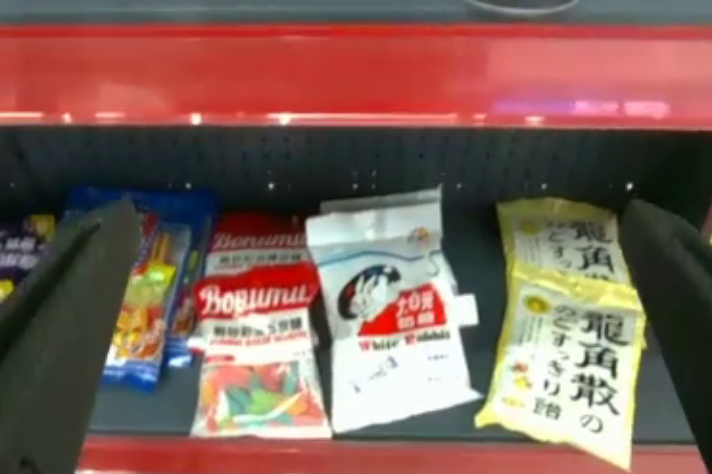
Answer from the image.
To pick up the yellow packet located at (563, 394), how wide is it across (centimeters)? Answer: 12.4 cm
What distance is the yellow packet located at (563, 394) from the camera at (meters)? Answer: 0.571 m
